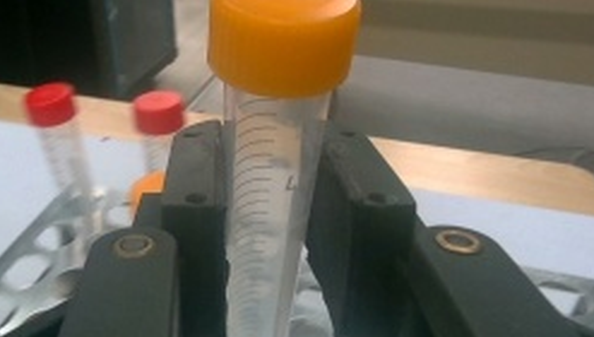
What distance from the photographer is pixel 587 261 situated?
0.352m

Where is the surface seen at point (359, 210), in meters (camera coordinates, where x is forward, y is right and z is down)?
(0.078, 0.009, 0.006)

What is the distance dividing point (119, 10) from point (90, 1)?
0.209 metres

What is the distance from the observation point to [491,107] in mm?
2106

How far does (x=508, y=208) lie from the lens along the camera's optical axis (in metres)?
0.392

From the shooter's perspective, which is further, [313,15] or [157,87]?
[157,87]

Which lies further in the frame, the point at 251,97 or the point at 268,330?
the point at 268,330

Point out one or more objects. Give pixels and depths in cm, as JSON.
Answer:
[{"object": "orange-capped tube", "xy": [263, 181], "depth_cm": 8.2}]

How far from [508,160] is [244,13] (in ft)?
1.491

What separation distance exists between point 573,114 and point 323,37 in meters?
2.281

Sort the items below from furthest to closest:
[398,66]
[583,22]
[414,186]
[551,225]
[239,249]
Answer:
[398,66] > [583,22] > [414,186] > [551,225] > [239,249]

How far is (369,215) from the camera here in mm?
78

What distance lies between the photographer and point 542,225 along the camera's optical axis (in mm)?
379

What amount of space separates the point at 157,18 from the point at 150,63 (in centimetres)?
17.4

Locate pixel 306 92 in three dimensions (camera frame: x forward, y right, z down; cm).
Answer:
(7.1, 0.1, -1.0)

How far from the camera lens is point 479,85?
7.442ft

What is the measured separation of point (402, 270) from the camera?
0.080m

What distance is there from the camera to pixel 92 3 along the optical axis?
142.9 centimetres
